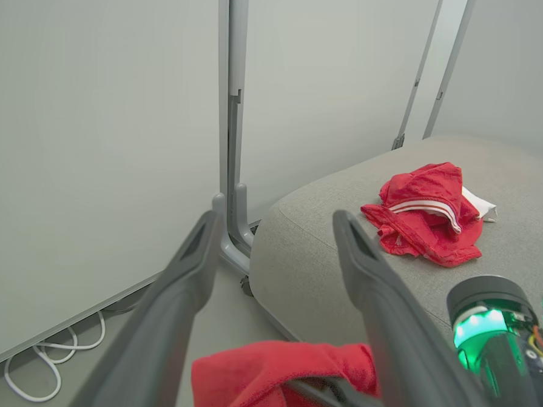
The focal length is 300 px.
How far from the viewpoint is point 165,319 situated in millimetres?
67

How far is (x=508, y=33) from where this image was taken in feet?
3.384

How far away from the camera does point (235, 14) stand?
60.8 centimetres

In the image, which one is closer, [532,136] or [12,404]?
[12,404]

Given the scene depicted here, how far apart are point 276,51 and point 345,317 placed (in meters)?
0.621

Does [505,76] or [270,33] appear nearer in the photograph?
[270,33]

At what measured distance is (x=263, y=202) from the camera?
0.954 meters

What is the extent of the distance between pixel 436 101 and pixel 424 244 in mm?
1206

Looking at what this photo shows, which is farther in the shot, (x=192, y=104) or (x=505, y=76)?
(x=505, y=76)

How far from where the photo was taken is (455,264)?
0.409m

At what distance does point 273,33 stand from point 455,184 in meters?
0.529

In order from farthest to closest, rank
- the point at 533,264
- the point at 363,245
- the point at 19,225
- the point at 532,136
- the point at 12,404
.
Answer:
the point at 532,136, the point at 12,404, the point at 19,225, the point at 533,264, the point at 363,245

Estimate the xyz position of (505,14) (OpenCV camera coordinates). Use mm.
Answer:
(881, -713, 1018)

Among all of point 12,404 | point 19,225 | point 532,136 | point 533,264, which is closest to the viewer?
point 533,264

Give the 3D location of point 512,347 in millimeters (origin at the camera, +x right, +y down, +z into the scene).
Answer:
(107, 64, 123)

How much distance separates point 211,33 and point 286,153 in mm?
422

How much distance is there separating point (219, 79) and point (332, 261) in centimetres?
45.4

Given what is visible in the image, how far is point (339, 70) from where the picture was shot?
925 millimetres

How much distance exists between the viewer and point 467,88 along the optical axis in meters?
1.209

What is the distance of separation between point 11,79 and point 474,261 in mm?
715

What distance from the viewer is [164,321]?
2.63 inches

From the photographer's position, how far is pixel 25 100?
43.0cm

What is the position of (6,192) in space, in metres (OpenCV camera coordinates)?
(-0.409, -0.017, 0.461)
